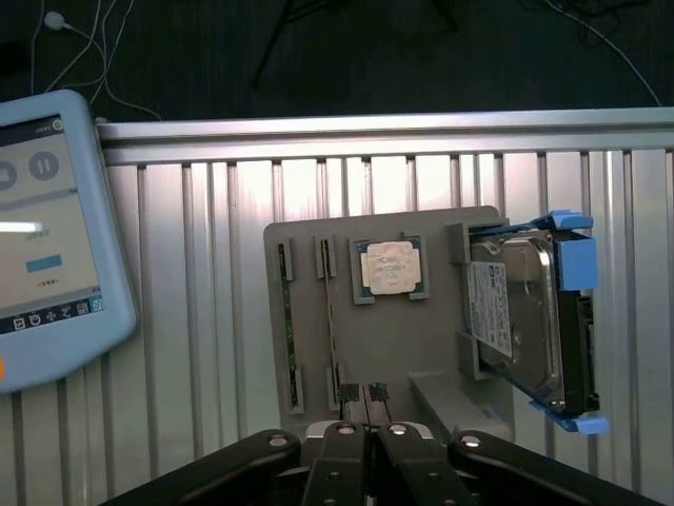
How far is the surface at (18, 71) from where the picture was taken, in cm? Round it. 121cm
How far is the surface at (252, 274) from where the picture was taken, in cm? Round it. 37cm
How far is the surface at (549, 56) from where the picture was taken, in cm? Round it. 122cm
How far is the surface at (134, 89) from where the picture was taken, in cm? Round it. 120cm
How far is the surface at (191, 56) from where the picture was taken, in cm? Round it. 120cm
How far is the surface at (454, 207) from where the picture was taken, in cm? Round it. 37cm
